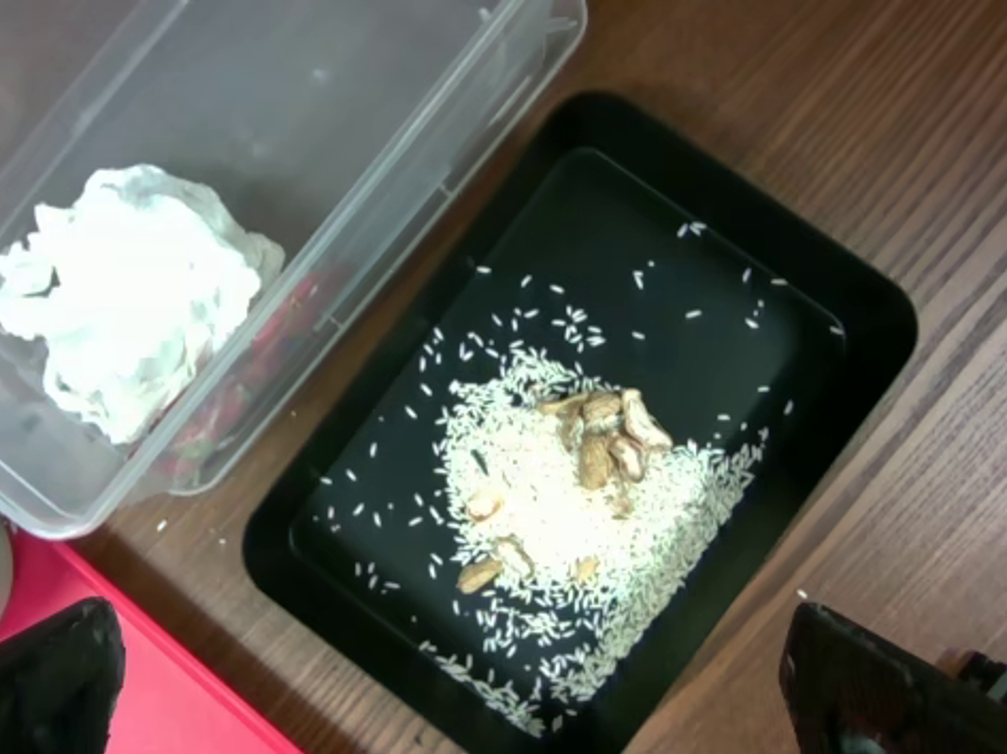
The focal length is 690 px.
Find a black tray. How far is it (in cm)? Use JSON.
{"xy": [612, 182], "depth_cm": 33.7}
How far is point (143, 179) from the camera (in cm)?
32.6
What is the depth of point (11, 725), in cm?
7.2
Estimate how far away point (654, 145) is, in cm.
31.0
